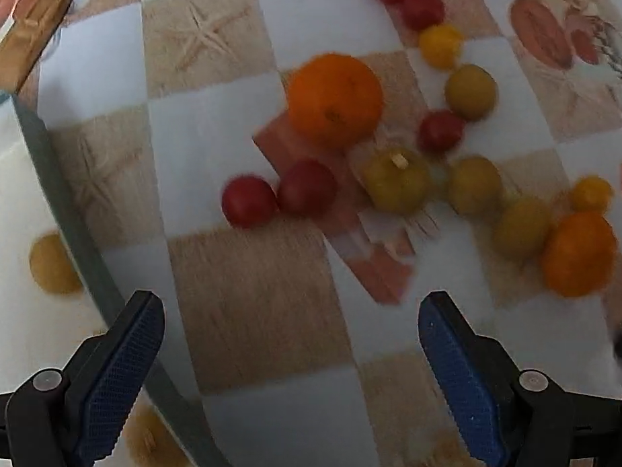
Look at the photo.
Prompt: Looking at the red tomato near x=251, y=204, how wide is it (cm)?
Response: About 2.1 cm.

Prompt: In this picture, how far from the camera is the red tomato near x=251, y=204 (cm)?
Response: About 15.4 cm.

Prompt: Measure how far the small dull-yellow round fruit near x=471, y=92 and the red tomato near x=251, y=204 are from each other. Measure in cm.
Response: About 10.5 cm.

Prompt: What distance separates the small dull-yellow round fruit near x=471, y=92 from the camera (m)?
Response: About 0.165 m.

